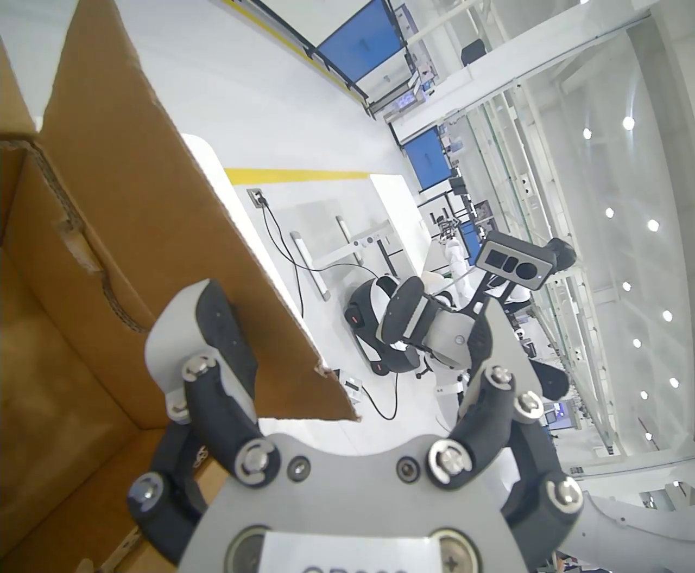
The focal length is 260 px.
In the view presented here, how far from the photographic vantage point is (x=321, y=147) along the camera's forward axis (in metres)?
2.65

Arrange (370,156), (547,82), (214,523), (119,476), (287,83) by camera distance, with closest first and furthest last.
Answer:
(214,523)
(119,476)
(287,83)
(370,156)
(547,82)

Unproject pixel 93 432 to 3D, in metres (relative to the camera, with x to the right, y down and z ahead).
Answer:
(-0.247, 0.137, 0.226)

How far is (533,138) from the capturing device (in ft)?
19.51

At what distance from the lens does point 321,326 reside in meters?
1.67

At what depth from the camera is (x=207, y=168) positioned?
1.482 ft

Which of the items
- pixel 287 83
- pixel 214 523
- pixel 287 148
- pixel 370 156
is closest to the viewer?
pixel 214 523

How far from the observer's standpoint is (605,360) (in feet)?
20.09

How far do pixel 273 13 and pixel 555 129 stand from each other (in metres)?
6.41

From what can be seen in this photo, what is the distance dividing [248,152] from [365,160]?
262.6 centimetres

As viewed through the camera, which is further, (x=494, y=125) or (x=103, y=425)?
(x=494, y=125)

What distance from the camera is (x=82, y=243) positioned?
0.502 feet

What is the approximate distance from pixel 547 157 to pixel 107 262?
791.8 cm

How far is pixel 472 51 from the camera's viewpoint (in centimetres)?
561.2

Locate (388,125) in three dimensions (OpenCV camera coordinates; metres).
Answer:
(0.892, -4.273, 6.735)

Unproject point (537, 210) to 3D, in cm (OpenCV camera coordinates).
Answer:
(476.0, -198.4, 658.9)

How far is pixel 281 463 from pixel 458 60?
27.190ft

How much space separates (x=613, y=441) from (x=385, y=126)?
10.10 metres

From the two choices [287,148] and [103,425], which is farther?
[287,148]

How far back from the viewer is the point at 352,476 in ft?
0.20

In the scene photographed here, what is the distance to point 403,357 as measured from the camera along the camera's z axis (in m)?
1.79

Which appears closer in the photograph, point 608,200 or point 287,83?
point 287,83

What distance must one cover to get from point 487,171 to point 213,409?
327.05 inches
